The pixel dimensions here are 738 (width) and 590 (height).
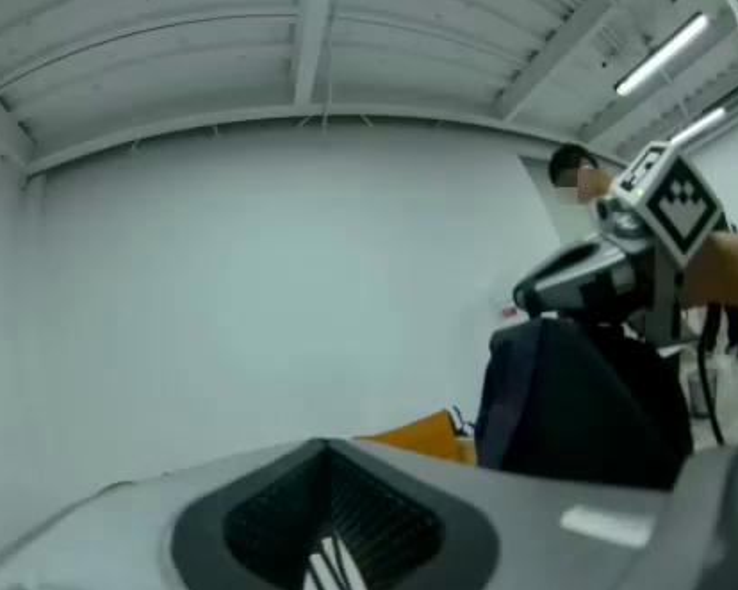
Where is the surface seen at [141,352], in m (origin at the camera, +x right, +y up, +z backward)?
(-1.317, -0.331, -1.201)

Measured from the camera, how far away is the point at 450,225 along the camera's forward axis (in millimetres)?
2315

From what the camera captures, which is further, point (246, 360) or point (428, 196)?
point (428, 196)

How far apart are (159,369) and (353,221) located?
1.653 m

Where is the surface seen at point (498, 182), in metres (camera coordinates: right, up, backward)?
(1.425, 1.206, -2.798)

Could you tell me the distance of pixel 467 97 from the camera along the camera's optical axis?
8.499 feet

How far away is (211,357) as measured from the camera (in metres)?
1.361

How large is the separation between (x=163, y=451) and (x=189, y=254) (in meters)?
1.248

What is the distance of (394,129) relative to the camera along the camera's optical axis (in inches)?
97.77

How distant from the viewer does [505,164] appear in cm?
297.9

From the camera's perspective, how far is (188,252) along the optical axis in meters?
1.477

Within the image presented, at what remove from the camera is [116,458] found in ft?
3.150

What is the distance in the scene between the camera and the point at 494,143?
3057mm

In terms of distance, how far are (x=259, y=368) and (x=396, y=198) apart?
167.6cm

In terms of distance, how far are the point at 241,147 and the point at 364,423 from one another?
7.346 ft

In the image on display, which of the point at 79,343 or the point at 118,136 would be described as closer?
the point at 79,343

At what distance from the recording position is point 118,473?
0.939 meters

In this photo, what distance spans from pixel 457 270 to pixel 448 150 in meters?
1.368

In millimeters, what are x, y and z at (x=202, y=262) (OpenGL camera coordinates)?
(-1048, 220, -1494)

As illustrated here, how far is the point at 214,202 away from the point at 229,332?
94.5 centimetres

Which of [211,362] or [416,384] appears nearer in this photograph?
[211,362]
